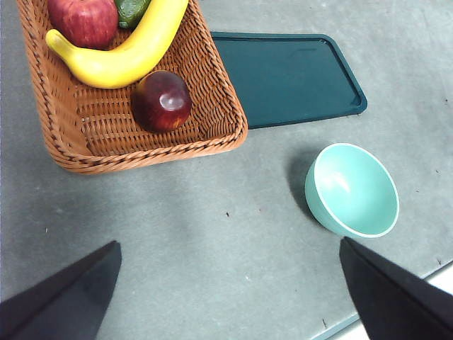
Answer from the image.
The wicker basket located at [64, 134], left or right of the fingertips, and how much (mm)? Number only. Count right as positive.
-149
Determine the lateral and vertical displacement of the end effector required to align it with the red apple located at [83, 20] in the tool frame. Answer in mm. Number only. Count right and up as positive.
(-150, 99)
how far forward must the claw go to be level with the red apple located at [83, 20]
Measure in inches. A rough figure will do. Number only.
10
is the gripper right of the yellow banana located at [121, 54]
yes
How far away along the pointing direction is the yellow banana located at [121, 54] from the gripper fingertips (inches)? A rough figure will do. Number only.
10
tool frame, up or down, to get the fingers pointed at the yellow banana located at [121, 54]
up
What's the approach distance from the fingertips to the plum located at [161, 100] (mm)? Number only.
222
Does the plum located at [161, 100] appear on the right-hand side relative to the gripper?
no
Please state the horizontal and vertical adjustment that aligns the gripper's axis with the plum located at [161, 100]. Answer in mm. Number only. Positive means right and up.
(-72, 24)
